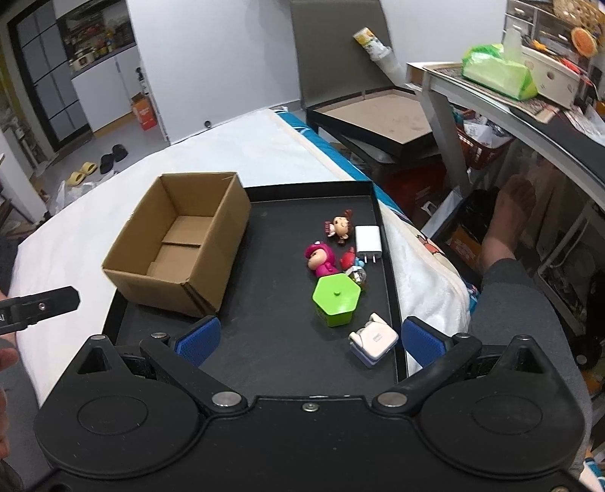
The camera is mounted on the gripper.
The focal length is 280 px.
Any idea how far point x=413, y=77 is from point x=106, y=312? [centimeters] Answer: 63.1 centimeters
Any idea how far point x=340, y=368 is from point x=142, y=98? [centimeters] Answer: 240.3 centimeters
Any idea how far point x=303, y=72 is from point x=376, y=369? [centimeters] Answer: 85.7 centimeters
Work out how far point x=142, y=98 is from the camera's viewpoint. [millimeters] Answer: 1731 millimeters
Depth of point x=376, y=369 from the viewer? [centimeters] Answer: 31.3 centimeters
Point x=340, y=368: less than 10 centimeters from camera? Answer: No
